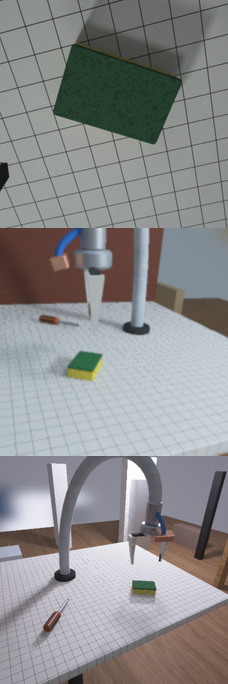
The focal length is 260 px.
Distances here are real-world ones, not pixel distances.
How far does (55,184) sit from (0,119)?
8.3cm

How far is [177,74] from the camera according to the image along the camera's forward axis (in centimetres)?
22.9

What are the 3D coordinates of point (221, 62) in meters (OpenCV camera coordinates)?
(0.091, -0.044, 0.228)

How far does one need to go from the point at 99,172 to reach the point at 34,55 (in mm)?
126

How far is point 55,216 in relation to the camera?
26.9 centimetres

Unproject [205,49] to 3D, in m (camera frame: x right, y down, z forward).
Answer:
(0.077, -0.054, 0.224)

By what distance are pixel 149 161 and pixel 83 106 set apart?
0.092 m

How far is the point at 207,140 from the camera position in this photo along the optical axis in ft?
0.823

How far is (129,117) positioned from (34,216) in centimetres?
15.3

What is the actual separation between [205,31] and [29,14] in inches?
5.67

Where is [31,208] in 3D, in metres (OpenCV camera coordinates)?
(-0.085, 0.097, 0.264)

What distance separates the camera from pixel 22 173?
0.823ft

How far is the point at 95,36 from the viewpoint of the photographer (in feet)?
0.704

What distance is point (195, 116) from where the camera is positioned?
0.796ft

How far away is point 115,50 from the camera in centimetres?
21.9

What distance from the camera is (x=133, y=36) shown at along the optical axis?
8.53 inches

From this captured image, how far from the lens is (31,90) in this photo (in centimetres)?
22.5
